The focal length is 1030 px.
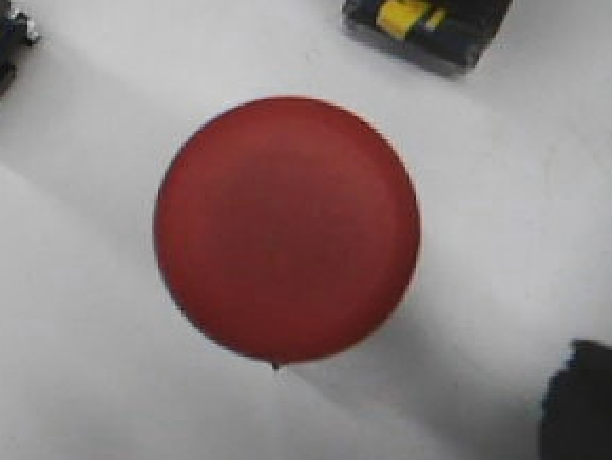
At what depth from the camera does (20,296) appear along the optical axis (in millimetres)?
221

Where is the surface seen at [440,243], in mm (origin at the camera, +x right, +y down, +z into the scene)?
(28, 3, 223)

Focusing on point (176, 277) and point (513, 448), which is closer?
point (176, 277)

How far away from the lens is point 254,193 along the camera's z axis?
0.487 feet

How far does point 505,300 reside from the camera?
0.222 metres

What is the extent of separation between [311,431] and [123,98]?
0.270ft

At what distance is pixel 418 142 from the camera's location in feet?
0.739

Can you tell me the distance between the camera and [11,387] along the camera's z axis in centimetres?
21.9

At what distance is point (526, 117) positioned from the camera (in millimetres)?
226

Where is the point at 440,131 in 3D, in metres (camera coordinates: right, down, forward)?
(0.028, -0.021, 0.226)

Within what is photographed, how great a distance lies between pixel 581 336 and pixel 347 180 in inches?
3.65

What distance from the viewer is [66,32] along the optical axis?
227 millimetres

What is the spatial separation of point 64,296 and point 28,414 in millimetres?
26

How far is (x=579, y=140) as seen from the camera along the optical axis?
0.739 ft

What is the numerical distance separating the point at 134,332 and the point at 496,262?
7.8cm

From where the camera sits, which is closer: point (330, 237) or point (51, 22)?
point (330, 237)

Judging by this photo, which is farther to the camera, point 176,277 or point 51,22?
point 51,22

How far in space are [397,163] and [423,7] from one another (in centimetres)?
5.2

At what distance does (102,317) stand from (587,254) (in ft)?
0.336

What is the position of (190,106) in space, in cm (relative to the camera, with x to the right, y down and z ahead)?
(-2.5, -2.7, 22.6)

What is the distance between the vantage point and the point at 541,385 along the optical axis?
0.722 ft
